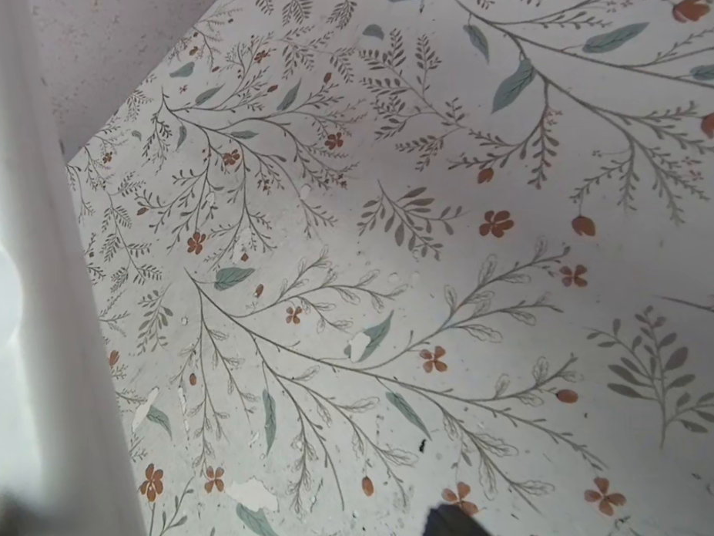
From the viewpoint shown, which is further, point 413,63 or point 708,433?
point 413,63

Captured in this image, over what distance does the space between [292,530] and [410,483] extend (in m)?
0.07

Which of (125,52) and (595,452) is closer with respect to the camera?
(595,452)

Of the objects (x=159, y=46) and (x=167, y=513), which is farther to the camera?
(x=159, y=46)

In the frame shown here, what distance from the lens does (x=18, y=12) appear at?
0.09 m

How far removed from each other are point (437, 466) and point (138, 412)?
0.19 meters

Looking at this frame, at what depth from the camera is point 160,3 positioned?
1.856 ft

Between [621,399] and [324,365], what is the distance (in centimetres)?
13.5

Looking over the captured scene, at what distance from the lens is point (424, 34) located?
40.0 cm

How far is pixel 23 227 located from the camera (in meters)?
0.08

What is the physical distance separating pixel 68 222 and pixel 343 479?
223mm

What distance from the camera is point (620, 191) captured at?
0.30 metres

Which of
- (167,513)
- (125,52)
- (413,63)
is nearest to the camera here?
(167,513)

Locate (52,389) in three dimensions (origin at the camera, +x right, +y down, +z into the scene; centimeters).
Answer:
(-5.4, 2.1, 8.3)

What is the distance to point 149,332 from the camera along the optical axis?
362mm

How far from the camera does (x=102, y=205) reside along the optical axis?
44.8 centimetres

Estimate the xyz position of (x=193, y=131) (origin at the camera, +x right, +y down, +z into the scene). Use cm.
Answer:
(-14.8, -11.6, 44.4)

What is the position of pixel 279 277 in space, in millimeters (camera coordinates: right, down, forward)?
(-54, 5, 347)

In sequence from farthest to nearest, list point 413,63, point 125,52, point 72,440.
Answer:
point 125,52 > point 413,63 > point 72,440

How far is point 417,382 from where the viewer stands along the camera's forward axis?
0.29 metres

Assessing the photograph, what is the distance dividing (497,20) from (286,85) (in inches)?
6.16

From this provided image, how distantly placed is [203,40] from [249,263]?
10.77 inches

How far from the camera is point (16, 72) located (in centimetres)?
8.5
